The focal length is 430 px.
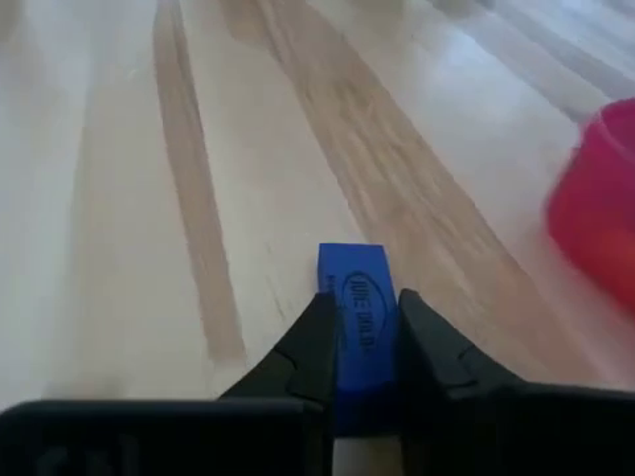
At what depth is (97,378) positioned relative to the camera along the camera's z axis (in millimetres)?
101

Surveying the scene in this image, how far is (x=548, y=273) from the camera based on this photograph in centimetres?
13.7

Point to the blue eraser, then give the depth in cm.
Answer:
(357, 317), 10.1 cm

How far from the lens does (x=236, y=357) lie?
108 millimetres

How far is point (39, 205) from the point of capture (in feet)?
0.452

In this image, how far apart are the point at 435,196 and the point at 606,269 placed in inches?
2.23

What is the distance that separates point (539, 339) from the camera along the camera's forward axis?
0.388 feet

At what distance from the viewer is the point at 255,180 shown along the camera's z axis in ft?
0.506

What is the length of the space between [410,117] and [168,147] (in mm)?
104

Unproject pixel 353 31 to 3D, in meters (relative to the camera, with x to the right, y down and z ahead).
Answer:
(0.021, -0.121, 0.251)

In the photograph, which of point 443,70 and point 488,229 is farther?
point 443,70

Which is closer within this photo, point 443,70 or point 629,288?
point 629,288

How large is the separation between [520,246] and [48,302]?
144mm

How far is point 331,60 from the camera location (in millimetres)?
222

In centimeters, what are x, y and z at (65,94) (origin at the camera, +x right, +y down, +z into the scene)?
(-10.9, -6.2, 18.2)

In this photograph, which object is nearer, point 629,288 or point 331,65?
point 629,288

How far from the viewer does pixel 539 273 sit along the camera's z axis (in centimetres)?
13.6

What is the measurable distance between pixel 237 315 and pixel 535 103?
17.8 centimetres
